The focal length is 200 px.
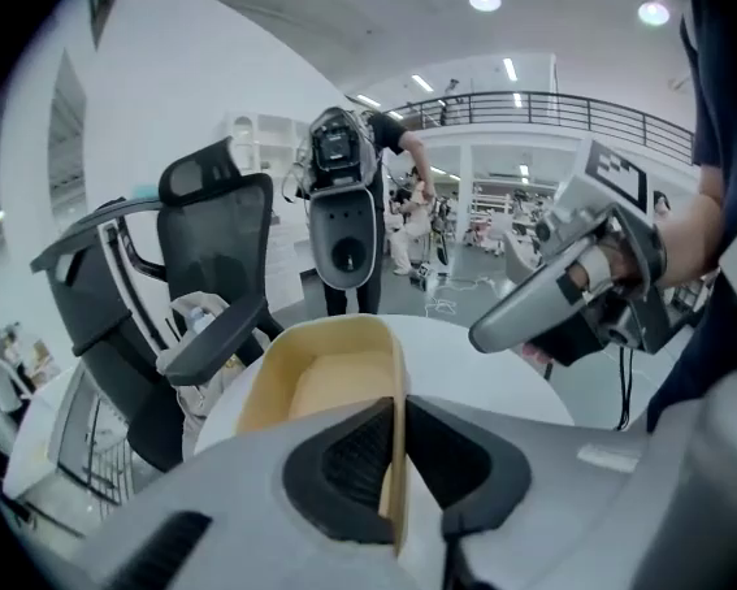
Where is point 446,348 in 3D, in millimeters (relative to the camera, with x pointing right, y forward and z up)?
(138, 323, -96)

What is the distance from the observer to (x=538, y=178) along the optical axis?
2.92 meters

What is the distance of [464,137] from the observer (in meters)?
3.30

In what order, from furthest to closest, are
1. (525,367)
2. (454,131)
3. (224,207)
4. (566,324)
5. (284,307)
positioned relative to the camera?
(454,131) → (284,307) → (224,207) → (525,367) → (566,324)

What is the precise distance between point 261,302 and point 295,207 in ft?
6.90

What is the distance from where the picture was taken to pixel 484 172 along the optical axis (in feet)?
12.70

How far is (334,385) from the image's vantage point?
162 millimetres

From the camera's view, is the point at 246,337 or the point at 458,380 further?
the point at 246,337

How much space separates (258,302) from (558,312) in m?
0.46

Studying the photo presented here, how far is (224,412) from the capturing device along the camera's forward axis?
22.7cm

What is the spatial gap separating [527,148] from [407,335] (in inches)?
187.28

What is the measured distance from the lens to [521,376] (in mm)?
240

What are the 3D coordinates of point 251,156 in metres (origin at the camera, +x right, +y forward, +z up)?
(-1.143, 1.558, 1.324)

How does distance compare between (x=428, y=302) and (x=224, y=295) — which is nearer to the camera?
(x=224, y=295)

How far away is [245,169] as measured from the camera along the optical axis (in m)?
1.56

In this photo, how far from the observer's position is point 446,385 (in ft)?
0.83

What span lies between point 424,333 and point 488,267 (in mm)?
3038

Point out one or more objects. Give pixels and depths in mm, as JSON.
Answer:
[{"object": "container", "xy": [321, 372], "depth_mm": 173}]
